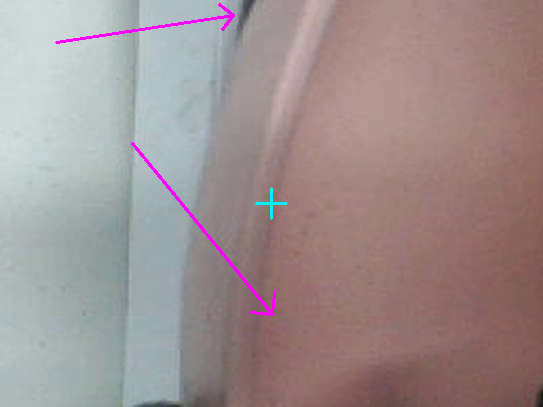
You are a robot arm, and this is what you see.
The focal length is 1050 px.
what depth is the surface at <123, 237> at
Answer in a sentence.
The surface at <123, 237> lies at roughly 19.1 cm from the camera.
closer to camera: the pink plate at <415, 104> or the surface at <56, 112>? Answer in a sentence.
Between the pink plate at <415, 104> and the surface at <56, 112>, the lens is nearest to the pink plate at <415, 104>.
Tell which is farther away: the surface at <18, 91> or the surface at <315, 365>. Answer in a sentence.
Of the surface at <18, 91> and the surface at <315, 365>, the one sitting further away is the surface at <18, 91>.
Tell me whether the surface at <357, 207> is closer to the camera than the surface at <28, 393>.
yes
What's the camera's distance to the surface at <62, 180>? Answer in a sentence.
The estimated depth of the surface at <62, 180> from the camera is 18.5 cm.
